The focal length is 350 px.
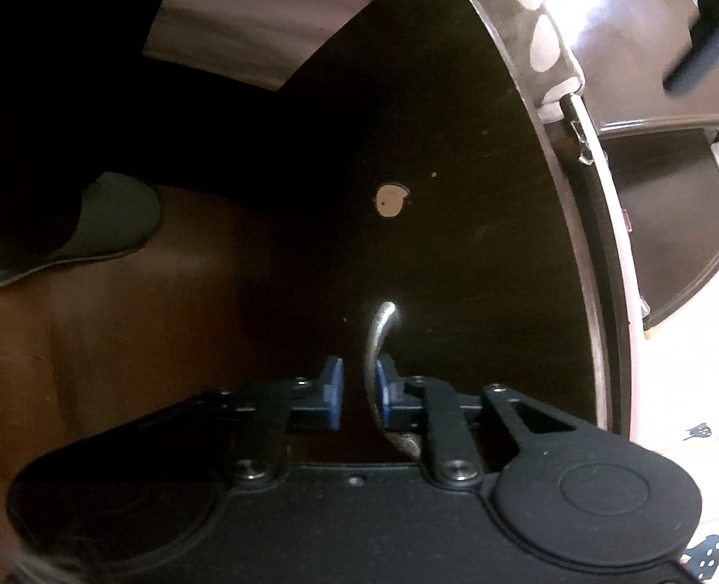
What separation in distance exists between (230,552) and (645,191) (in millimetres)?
773

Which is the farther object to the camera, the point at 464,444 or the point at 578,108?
the point at 578,108

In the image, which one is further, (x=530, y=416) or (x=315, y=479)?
(x=530, y=416)

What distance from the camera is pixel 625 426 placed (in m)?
0.264

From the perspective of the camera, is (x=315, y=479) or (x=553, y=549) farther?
(x=315, y=479)

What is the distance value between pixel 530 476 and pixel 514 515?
0.011 metres

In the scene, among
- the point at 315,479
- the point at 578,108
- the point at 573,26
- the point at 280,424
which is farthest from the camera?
the point at 573,26

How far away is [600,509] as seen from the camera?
0.131 feet

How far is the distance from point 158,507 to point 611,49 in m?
0.739

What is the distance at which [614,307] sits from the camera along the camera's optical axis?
0.280m

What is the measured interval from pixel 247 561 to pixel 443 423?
57 mm

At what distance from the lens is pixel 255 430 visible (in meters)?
0.076

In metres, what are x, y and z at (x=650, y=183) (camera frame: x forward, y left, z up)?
(0.494, -0.562, 0.212)

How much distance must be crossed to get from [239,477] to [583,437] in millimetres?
71

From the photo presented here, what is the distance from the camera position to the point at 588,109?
419 mm

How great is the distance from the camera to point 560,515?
0.041 metres

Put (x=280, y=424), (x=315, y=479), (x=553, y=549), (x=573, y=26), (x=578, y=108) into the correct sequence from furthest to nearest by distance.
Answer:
(x=573, y=26)
(x=578, y=108)
(x=280, y=424)
(x=315, y=479)
(x=553, y=549)

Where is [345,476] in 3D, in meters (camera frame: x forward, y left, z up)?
(0.058, 0.002, -0.033)

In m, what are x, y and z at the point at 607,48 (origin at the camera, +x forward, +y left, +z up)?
(0.393, -0.429, 0.422)

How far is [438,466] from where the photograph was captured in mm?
61

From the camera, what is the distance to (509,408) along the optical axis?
83 millimetres

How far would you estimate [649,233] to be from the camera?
506 millimetres
